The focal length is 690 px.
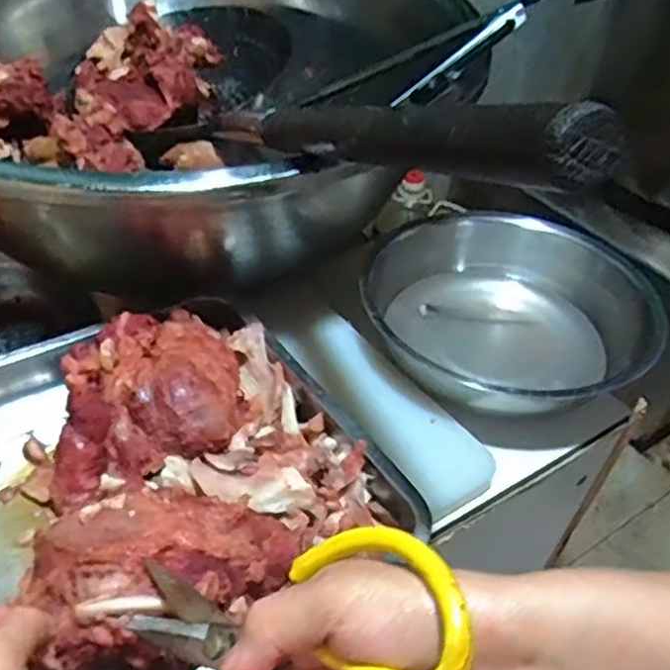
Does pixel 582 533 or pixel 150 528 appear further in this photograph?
pixel 582 533

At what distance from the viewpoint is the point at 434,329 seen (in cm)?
75.1

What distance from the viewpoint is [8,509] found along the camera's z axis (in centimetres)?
52.4

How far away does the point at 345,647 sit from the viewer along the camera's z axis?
25.0 centimetres

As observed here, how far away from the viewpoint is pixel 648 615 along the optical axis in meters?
0.252

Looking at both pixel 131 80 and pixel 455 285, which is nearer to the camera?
pixel 455 285

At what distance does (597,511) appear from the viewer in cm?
146.1

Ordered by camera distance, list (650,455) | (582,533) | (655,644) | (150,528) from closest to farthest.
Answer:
(655,644) → (150,528) → (582,533) → (650,455)

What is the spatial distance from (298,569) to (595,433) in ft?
1.588

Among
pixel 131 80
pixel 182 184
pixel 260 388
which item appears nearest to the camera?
pixel 182 184

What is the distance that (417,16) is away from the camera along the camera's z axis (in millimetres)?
918

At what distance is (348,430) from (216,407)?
4.30 inches

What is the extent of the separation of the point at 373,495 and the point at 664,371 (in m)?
1.070

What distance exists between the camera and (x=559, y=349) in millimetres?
751

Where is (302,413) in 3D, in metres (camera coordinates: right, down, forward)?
(-0.030, 0.070, 0.605)

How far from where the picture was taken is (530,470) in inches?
25.43

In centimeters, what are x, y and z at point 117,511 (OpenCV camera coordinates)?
(-14.0, 11.4, 42.4)

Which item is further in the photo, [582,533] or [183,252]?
[582,533]

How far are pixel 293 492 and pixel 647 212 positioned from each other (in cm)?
119.0

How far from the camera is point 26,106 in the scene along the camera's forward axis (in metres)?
0.790

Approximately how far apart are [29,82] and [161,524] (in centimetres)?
62.2

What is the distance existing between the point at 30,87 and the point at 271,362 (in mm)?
471

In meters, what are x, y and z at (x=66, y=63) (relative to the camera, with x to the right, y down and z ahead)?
(-0.373, -0.373, 0.968)
